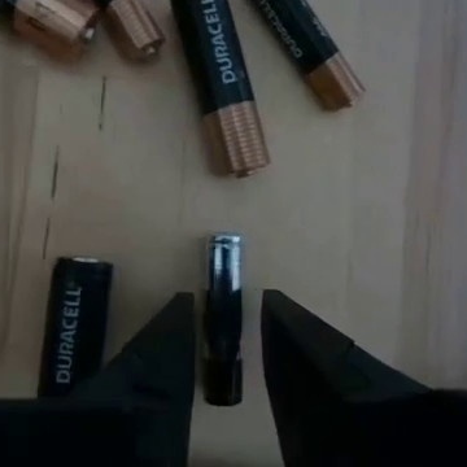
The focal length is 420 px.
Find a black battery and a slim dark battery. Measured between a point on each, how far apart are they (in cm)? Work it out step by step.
Black battery: pixel (77, 340), depth ~ 9.4 cm
Slim dark battery: pixel (225, 278), depth ~ 10.5 cm
Gap across the image ~ 3.6 cm
Depth gap = 10.5 - 9.4 = 1.1 cm
Distance = sqrt(gap across the image**2 + depth gap**2) = sqrt(3.6**2 + 1.1**2) = 3.8 cm
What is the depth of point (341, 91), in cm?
11.4
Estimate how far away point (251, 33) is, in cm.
11.5
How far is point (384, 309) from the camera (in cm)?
12.3
